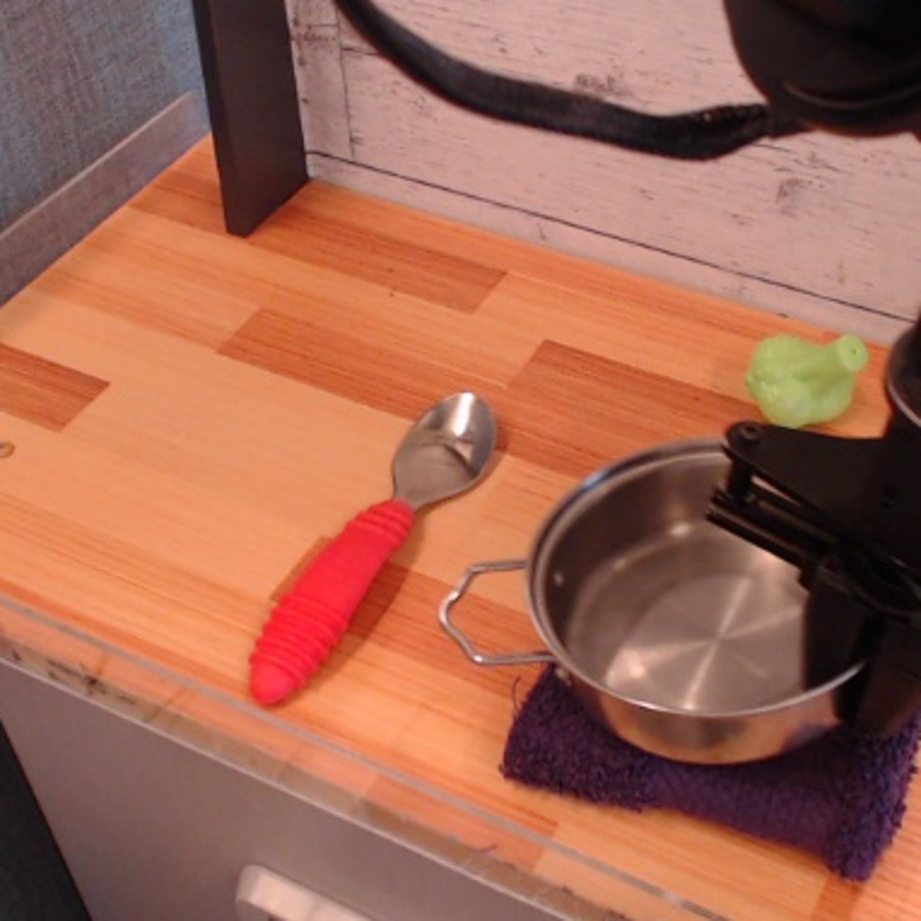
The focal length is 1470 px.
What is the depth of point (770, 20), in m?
0.197
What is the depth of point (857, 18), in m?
0.174
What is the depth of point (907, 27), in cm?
18.0
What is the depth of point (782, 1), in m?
0.183
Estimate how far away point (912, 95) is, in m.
0.189
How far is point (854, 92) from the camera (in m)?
0.189
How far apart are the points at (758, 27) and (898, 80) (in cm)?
2.3
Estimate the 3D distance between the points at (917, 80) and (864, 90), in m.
0.007
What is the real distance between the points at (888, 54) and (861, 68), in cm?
0.6
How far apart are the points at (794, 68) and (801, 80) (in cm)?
0.2
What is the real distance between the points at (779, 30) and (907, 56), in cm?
2.0
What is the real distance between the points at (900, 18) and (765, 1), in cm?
2.5
